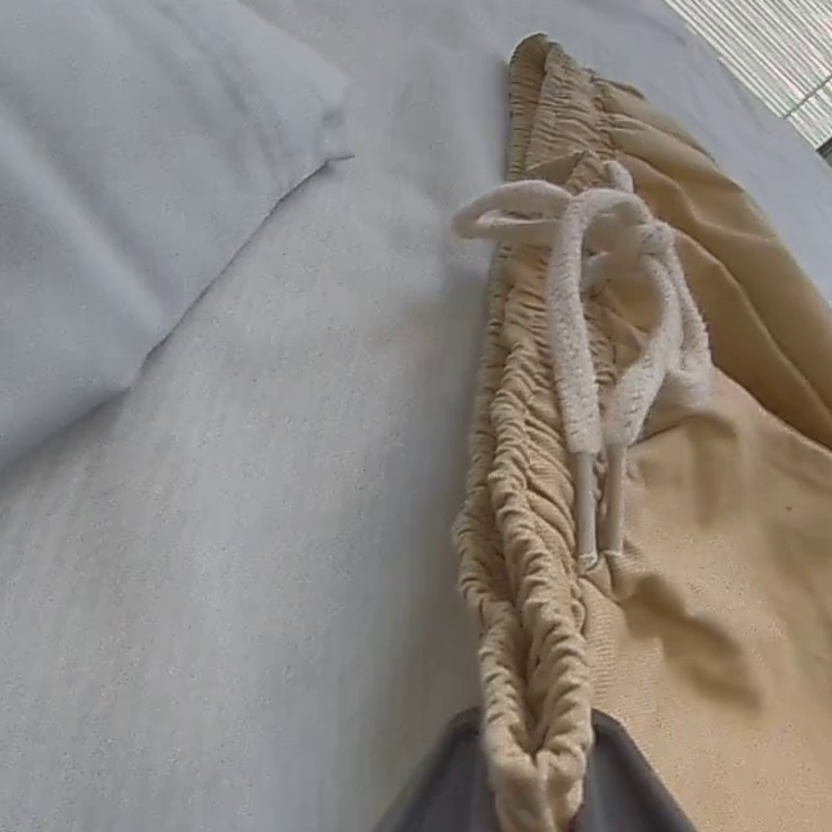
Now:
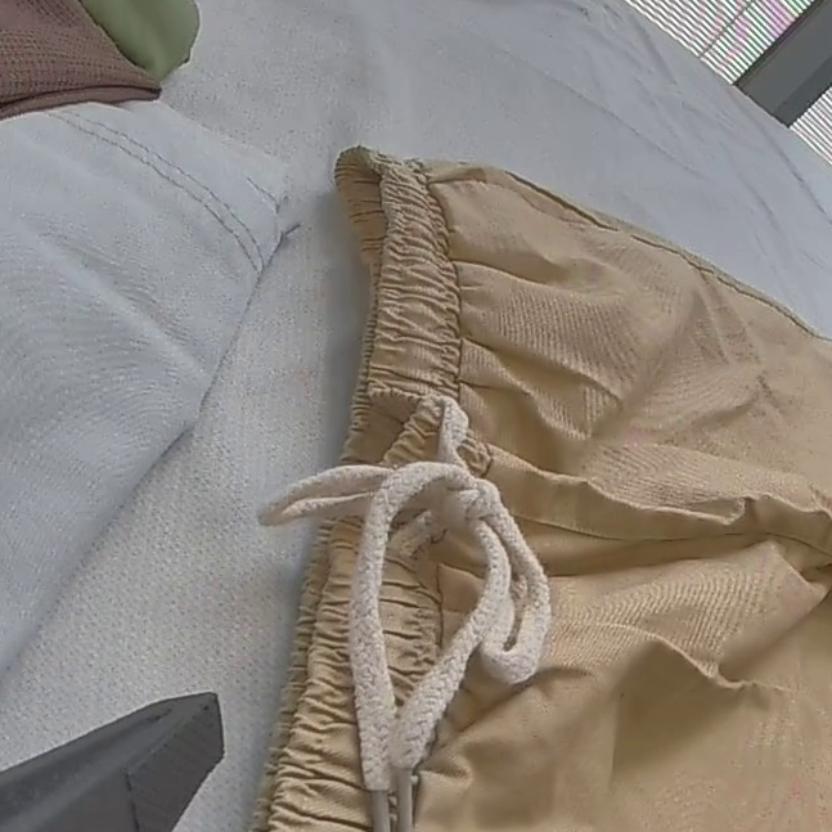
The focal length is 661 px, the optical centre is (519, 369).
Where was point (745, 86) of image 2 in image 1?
[821, 156]
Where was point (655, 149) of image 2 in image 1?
[748, 197]
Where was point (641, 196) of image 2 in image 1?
hidden
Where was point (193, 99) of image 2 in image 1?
out of view
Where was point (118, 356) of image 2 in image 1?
out of view
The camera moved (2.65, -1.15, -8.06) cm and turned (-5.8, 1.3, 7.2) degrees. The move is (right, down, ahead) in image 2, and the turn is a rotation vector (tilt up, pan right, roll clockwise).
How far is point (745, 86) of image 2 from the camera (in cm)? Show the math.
Match in image 1: (821, 156)
Lens distortion: too large to triangulate
Depth by eye ≈ 133.2 cm
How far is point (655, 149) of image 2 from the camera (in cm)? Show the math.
Match in image 1: (748, 197)
Lens distortion: too large to triangulate
Depth by eye ≈ 55.9 cm
